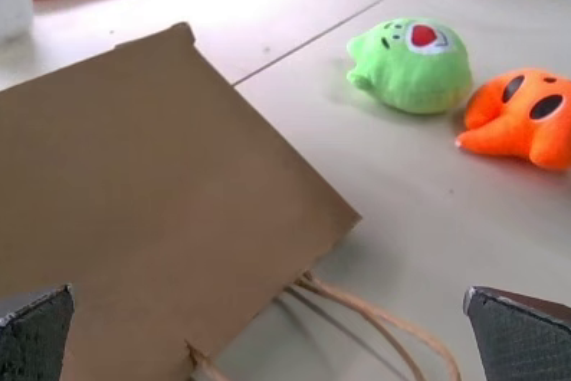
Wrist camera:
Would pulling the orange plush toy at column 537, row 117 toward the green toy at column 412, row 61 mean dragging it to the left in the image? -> Yes.
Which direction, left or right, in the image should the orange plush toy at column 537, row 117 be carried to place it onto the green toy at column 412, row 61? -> Left.
